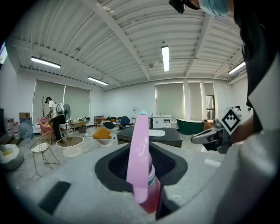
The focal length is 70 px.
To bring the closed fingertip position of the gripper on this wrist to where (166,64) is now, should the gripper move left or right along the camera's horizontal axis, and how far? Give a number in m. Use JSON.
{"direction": "right", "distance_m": 0.894}

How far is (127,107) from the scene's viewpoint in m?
4.198

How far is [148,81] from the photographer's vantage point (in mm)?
3774

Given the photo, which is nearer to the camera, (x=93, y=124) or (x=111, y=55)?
(x=111, y=55)

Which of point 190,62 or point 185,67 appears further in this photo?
point 185,67

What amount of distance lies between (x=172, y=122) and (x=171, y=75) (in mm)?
2501

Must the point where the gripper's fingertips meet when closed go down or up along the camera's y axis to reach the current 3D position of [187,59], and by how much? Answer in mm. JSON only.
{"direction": "up", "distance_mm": 2033}

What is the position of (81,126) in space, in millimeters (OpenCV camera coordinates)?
(-3591, 928, 3174)

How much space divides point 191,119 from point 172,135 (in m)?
3.166

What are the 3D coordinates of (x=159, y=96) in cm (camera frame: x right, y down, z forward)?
(106.7, -82.7, 361.2)

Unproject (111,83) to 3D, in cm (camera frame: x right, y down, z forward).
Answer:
(-200.2, -192.5, 425.1)

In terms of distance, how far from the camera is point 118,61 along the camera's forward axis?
213.8cm

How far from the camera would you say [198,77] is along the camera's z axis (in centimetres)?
257.3

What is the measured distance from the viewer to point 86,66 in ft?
6.293

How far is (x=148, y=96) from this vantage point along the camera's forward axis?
377.1cm

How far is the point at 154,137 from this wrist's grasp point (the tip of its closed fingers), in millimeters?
718

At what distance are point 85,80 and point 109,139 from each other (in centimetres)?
398.6

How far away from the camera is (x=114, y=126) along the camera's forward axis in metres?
3.644

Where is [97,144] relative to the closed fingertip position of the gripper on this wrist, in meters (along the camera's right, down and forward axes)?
(-1.410, 1.035, 1.696)

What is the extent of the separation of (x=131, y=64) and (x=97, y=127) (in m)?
4.148

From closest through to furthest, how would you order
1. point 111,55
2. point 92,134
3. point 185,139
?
point 111,55 < point 185,139 < point 92,134

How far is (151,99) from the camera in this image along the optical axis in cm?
370.5

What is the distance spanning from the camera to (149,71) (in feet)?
9.689

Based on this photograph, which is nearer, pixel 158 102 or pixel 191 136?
pixel 191 136

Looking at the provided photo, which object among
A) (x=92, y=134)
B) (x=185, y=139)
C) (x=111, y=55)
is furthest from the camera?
(x=92, y=134)

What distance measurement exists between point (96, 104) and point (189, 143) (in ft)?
19.291

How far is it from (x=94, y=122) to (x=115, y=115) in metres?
1.797
